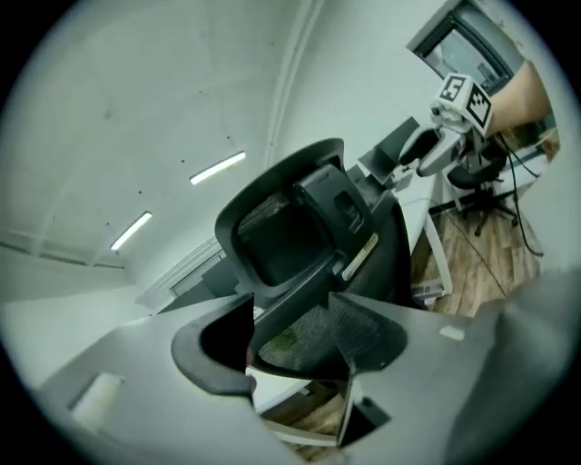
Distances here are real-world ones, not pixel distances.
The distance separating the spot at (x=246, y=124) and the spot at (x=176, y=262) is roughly 3383 millimetres.
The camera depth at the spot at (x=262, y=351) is 183 millimetres.
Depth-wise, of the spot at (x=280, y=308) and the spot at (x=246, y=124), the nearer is the spot at (x=280, y=308).
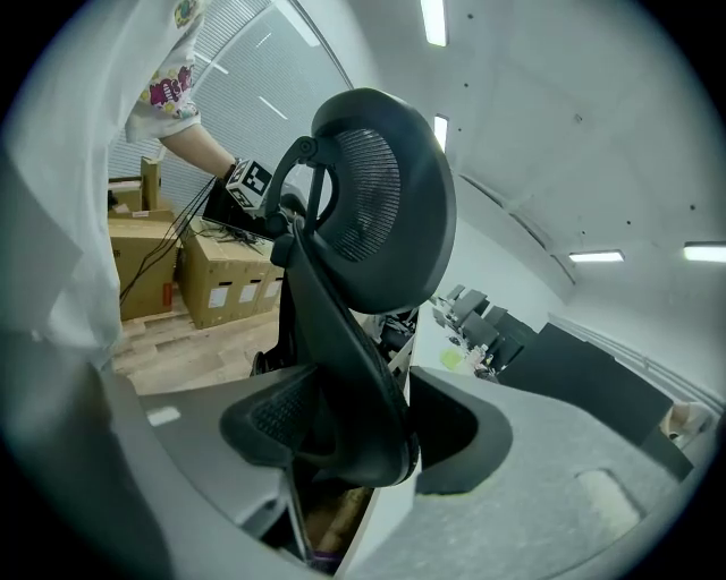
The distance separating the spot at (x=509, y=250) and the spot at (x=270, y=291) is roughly 4156 millimetres.
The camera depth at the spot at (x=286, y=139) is 1148 millimetres.
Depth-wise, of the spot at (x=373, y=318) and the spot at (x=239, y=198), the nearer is the spot at (x=239, y=198).
